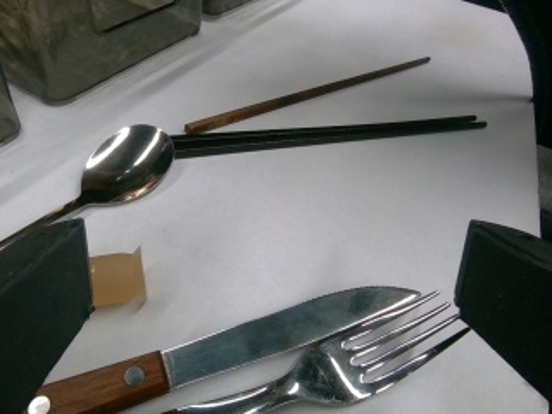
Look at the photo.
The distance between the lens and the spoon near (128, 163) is 17 cm.
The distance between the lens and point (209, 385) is 12 cm.
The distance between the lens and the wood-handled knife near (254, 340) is 13 cm.
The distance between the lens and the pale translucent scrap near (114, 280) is 13 cm.
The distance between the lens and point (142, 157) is 17 cm.
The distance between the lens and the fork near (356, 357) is 14 cm.
